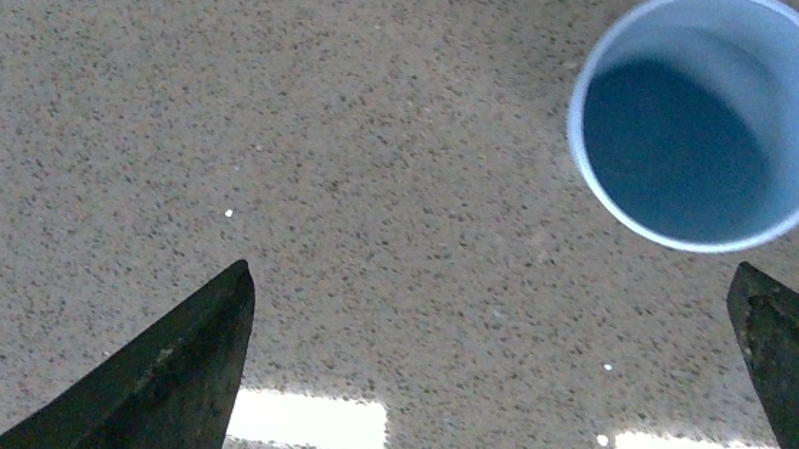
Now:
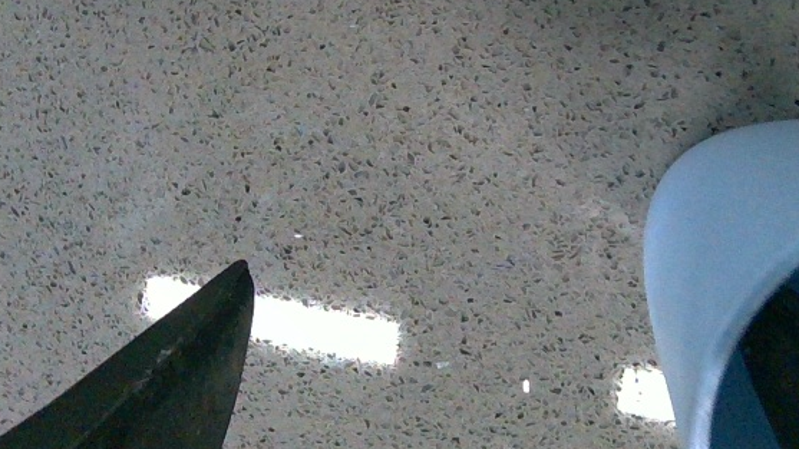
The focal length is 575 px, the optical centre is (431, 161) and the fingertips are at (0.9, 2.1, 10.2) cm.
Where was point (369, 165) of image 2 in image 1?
[391, 118]
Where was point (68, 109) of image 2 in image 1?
[176, 99]
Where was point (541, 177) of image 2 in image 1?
[505, 113]
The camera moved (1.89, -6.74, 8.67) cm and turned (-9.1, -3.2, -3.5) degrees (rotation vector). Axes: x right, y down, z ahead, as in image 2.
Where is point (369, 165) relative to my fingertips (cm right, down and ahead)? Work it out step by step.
Match in image 1: (391, 118)
Lens distortion: small
Without the rotation = (391, 118) rotated by (9.1, 3.2, 3.5) degrees = (428, 23)
Shift in y = 23 - 165 = -142 px
Pixels from centre = 23 - 161 = -138 px
Depth = (focal length * move down - pixels from centre * move ahead) / shift = (575 * (-6.74) - (-138) * 8.67) / (-142) = (-3875.5 - (-1196.46)) / (-142) = -2679.04 / (-142) = 18.9 cm
Right of the camera = (x - centre x) * depth / focal length = (369 - 431) * 18.9 / 575 = -2.0 cm
Down from the camera = (y - centre y) * depth / focal length = (165 - 161) * 18.9 / 575 = 0.1 cm
Offset = (right, down, depth) - fingertips = (-2.0, 0.1, 18.9) - (0.9, 2.1, 10.2) = (-2.9, -2.0, 8.7) cm
Between the fingers? no
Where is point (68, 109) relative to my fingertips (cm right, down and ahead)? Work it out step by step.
Match in image 1: (176, 99)
Lens distortion: small
Without the rotation = (176, 99) rotated by (9.1, 3.2, 3.5) degrees = (213, -8)
Shift in x = 213 - 68 = 145 px
Pixels from centre = 213 - 431 = -218 px
Depth = (focal length * move right - pixels from centre * move ahead) / shift = (575 * 1.89 - (-218) * 8.67) / 145 = (1086.75 - (-1890.06)) / 145 = 2976.81 / 145 = 20.5 cm
Right of the camera: about -13.1 cm
Down from the camera: about -1.9 cm
Offset = (right, down, depth) - fingertips = (-13.1, -1.9, 20.5) - (0.9, 2.1, 10.2) = (-14.0, -4.0, 10.3) cm
Between the fingers? no
